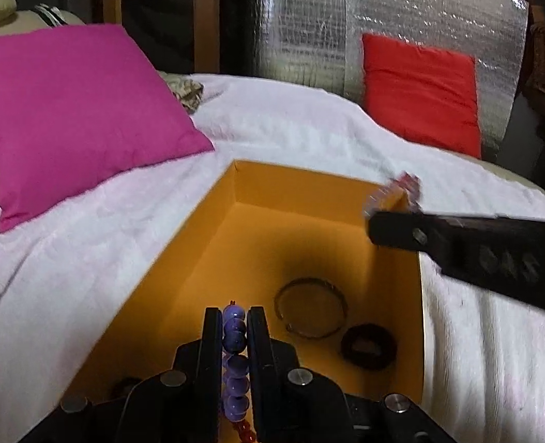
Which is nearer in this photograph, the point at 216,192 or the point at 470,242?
the point at 470,242

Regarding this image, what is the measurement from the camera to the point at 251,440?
6.77 inches

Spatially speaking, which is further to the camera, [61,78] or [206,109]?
[206,109]

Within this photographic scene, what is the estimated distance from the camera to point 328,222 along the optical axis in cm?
36.8

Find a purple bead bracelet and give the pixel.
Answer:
(234, 361)

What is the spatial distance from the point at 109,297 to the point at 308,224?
8.92 inches

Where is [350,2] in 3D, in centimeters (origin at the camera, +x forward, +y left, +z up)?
(86.7, -28.9, 73.4)

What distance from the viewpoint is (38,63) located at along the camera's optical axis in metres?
0.36

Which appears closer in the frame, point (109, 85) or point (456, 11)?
point (109, 85)

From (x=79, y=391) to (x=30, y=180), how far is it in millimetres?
329

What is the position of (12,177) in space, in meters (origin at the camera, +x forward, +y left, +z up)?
(0.323, 0.351, 0.067)

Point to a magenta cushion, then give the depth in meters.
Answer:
[74, 108], 0.387 meters

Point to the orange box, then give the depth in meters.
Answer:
(208, 215), 0.312 meters

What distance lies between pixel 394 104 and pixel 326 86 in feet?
1.01

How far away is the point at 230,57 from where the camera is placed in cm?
97.4

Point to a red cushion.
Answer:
(421,92)

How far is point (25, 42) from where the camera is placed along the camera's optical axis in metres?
0.35

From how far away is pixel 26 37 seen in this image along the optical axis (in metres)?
0.36

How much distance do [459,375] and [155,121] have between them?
53.8 centimetres

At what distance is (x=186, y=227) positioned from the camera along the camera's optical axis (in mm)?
265

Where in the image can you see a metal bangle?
(311,306)

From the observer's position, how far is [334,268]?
1.012 feet
